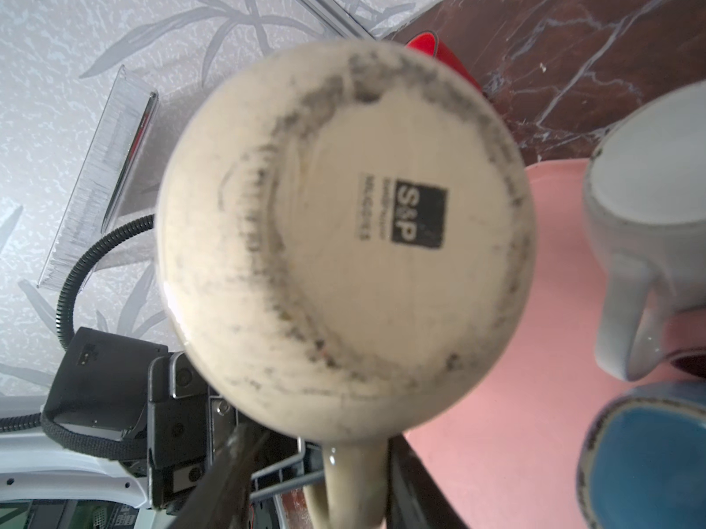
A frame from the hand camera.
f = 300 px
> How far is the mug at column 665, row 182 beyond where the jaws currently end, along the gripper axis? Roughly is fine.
Still 4 centimeters.
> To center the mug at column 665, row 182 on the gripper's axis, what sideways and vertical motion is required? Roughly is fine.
Move the gripper 13 centimeters to the right and 7 centimeters up.
